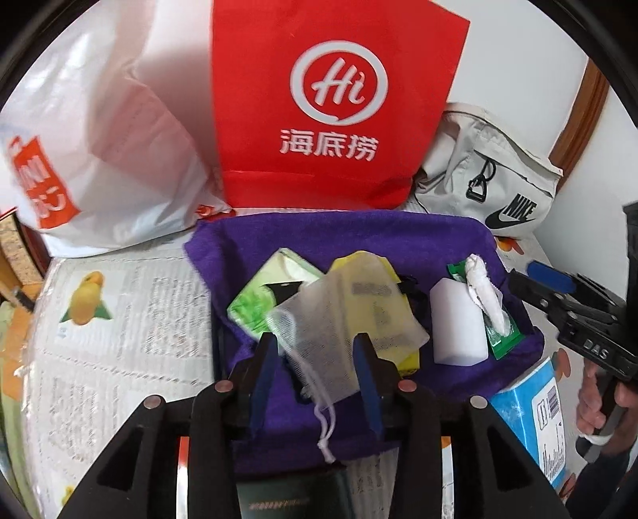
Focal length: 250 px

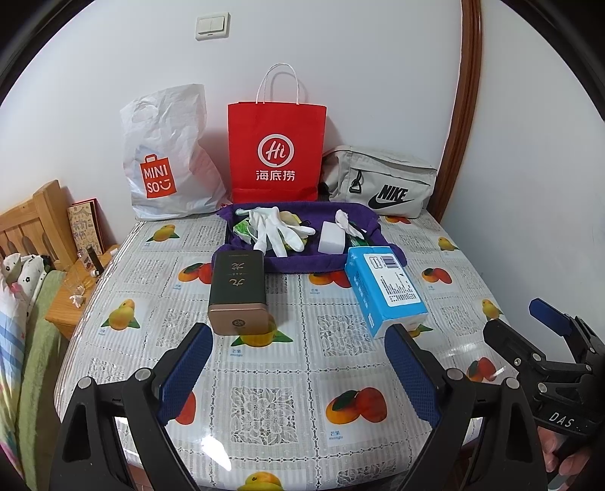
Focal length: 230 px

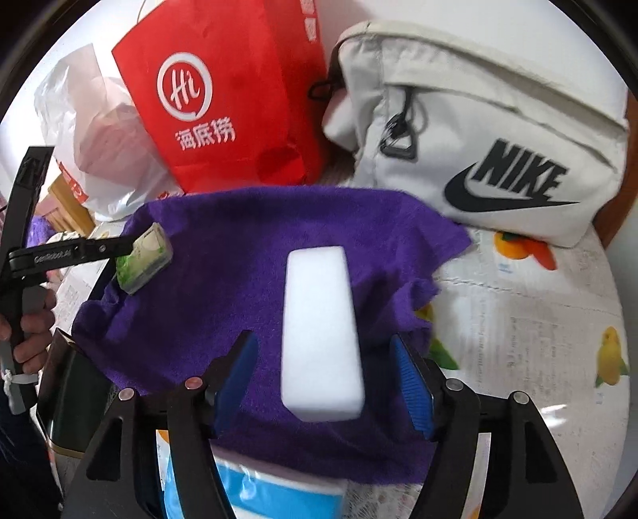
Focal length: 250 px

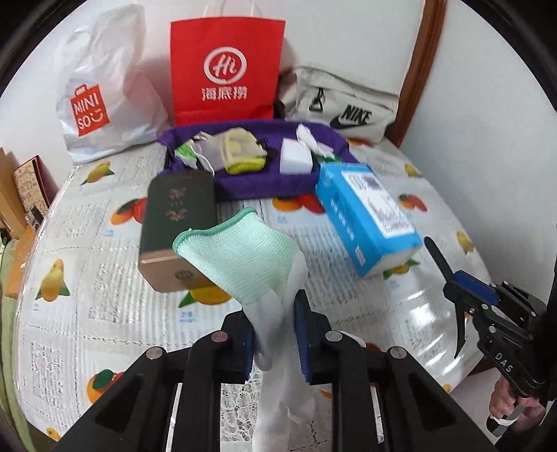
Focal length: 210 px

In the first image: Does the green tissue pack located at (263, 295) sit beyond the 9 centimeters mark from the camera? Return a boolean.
True

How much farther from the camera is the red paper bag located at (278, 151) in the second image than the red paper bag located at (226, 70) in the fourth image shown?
18.6 centimeters

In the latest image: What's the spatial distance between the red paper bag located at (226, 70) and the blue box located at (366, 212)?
About 38.2 centimeters

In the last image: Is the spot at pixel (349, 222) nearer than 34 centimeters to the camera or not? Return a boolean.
True

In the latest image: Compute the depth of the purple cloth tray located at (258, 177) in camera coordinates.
About 27.6 centimeters

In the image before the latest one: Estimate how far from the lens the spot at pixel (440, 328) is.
About 16.1 centimeters

